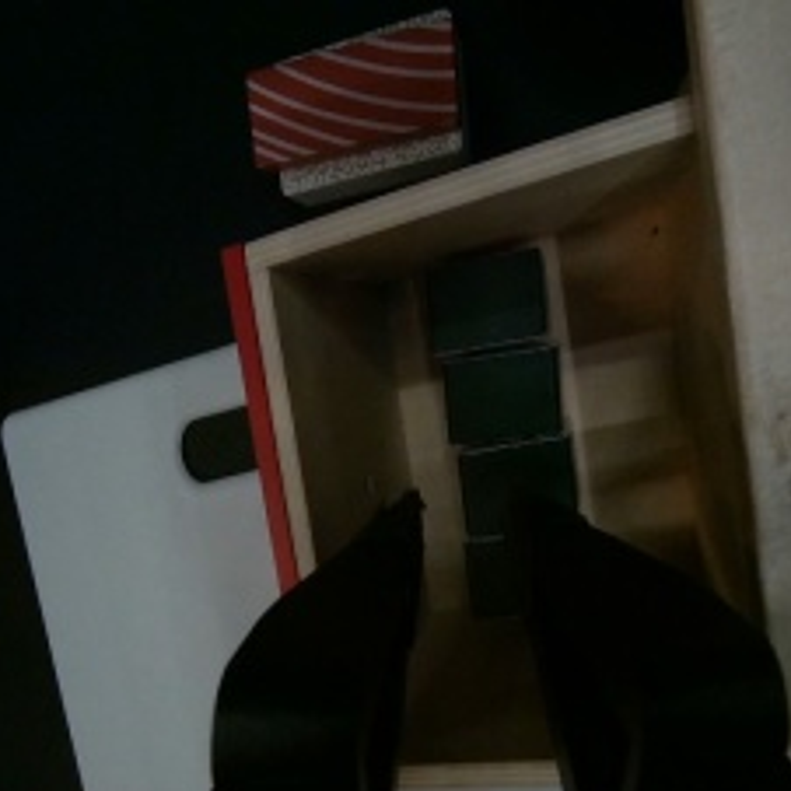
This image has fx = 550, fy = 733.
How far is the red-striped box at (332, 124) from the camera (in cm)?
19.5
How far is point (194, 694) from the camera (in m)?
0.26
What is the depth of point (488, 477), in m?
0.18
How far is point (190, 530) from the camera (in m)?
0.25
